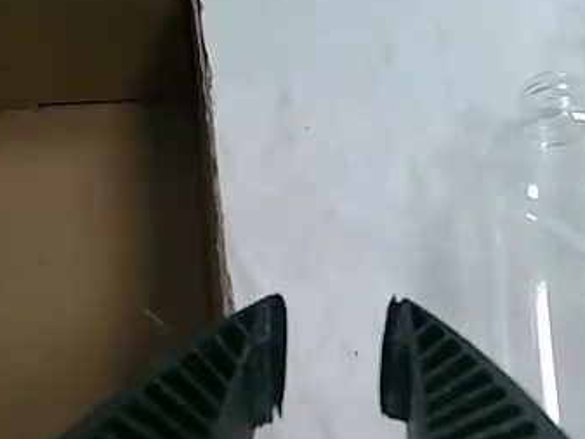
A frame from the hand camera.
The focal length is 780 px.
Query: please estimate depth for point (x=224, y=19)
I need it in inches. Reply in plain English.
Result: The depth is 11.9 in.
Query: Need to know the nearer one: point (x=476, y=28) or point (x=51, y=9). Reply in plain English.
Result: Point (x=51, y=9) is in front.
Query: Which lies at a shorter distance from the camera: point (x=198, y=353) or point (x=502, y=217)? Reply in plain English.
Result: Point (x=198, y=353) is closer to the camera.
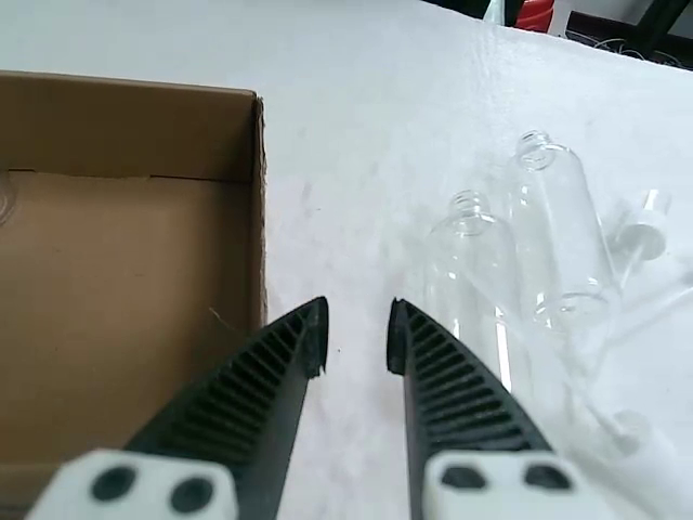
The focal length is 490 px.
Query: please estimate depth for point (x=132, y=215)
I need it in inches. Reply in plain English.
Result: The depth is 9.5 in.
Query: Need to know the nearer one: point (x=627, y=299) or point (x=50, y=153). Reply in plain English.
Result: Point (x=50, y=153) is in front.
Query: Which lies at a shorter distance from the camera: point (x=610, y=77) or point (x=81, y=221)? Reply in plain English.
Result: Point (x=81, y=221) is closer to the camera.
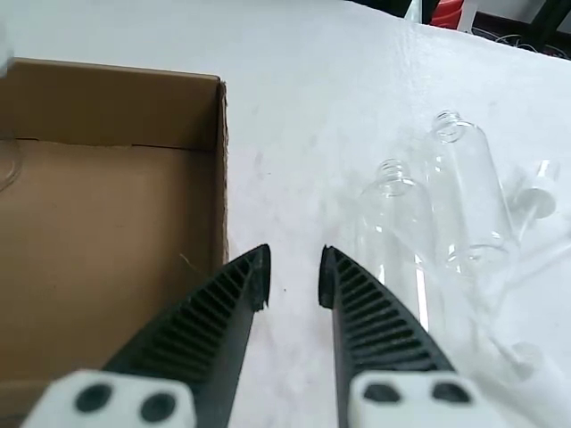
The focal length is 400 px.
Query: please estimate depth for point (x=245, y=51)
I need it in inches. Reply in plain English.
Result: The depth is 14.1 in.
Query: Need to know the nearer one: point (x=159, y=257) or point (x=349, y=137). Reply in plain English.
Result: Point (x=159, y=257) is in front.
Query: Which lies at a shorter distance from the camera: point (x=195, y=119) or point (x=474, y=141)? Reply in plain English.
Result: Point (x=195, y=119) is closer to the camera.
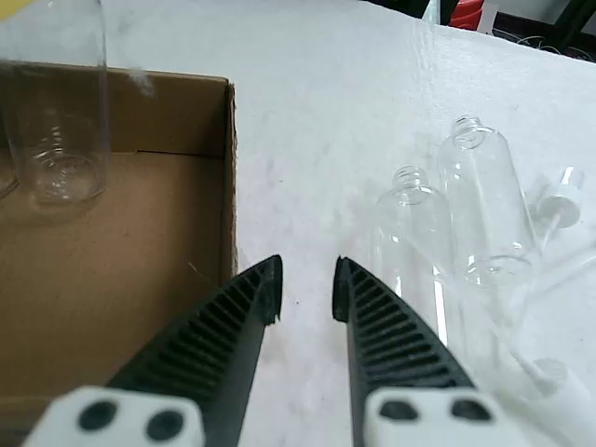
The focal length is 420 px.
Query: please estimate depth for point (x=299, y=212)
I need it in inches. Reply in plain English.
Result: The depth is 10.0 in.
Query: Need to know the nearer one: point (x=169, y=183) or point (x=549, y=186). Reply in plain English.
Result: Point (x=169, y=183) is in front.
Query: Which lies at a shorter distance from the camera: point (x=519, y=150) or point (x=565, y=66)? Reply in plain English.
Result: Point (x=519, y=150) is closer to the camera.
